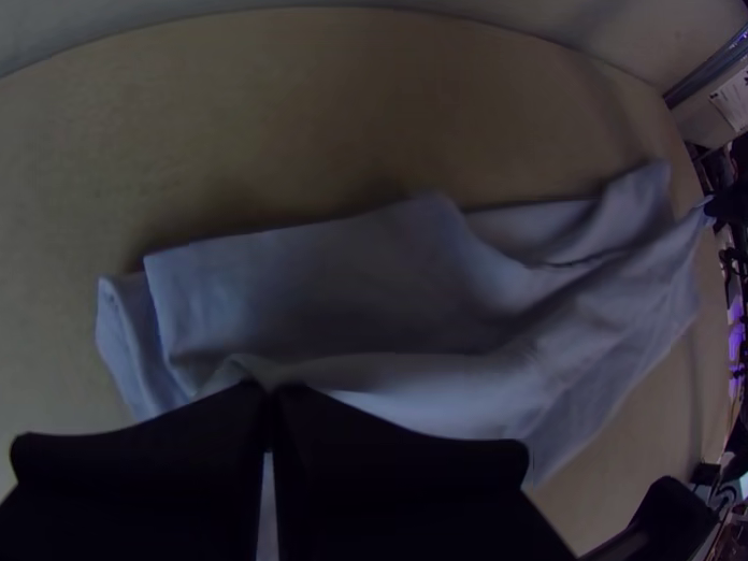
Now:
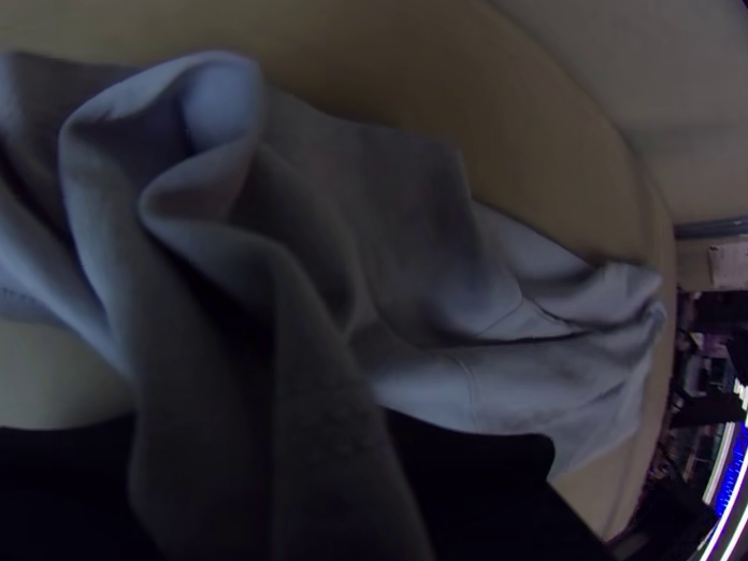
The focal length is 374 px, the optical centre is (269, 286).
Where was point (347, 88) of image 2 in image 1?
[170, 205]
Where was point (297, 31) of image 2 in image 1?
[123, 178]
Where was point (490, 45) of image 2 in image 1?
[323, 56]
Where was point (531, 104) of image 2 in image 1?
[390, 87]
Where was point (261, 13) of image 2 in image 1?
[95, 177]
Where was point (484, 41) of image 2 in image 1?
[314, 57]
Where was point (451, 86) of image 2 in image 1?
[275, 136]
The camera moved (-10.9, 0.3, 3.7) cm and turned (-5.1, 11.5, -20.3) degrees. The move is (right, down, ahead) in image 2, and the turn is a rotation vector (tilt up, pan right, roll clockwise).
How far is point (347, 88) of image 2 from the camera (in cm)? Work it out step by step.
Match in image 1: (170, 205)
Lens distortion: too large to triangulate
Depth ≈ 15.2 cm
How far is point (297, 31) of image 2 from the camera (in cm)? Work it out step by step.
Match in image 1: (123, 178)
Lens distortion: too large to triangulate
Depth ≈ 14.5 cm
